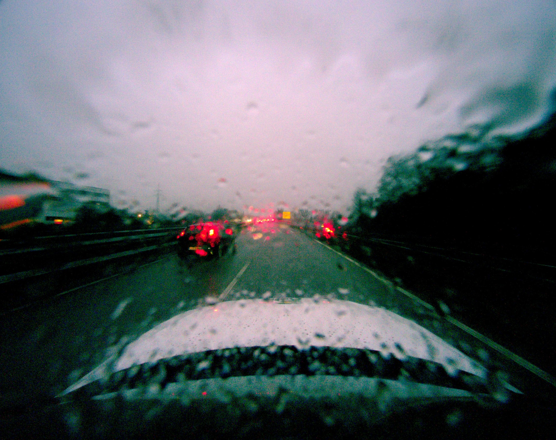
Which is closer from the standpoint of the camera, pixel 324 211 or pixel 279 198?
pixel 279 198

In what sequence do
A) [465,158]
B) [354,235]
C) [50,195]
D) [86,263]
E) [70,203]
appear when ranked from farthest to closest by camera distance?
[70,203] > [50,195] > [465,158] > [354,235] > [86,263]

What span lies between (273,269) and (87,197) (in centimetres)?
10503

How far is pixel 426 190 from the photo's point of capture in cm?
3875

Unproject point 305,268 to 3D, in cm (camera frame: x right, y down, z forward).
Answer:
(75, 153, 655)

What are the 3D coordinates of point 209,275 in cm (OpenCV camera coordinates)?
(-206, 159, 588)

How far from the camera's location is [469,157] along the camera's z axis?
22.5 m

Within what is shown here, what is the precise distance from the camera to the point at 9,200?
63.0 metres

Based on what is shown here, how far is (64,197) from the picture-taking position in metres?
72.8

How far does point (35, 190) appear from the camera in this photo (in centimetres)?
6816

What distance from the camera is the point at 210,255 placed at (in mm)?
7148

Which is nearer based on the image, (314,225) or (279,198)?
(279,198)

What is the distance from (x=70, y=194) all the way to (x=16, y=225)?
248 feet

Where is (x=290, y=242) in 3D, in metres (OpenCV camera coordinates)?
(2.90, 7.61, 69.21)

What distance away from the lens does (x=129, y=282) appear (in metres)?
5.41

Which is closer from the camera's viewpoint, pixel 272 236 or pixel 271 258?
pixel 271 258

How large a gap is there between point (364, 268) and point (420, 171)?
3762 centimetres

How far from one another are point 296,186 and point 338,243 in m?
57.0

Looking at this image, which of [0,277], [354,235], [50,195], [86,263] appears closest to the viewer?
[0,277]

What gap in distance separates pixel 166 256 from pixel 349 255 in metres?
6.67

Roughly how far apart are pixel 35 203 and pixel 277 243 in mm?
80441

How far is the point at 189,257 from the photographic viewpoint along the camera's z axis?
22.3 feet

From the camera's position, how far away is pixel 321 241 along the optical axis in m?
13.4
